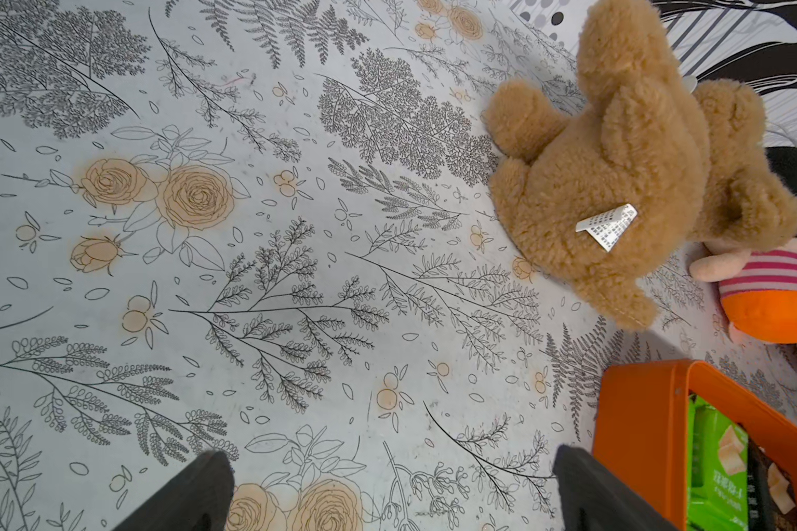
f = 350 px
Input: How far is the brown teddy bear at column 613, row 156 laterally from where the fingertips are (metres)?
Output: right: 0.14 m
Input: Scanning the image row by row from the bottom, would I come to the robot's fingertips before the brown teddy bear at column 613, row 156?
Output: yes
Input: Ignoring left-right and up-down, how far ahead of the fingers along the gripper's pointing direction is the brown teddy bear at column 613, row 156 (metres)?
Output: 0.15 m
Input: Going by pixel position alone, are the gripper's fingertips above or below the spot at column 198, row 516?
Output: above
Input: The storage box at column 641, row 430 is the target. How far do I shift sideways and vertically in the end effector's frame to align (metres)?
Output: right: 0.17 m; down: 0.11 m
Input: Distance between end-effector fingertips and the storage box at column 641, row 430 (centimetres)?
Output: 22 cm
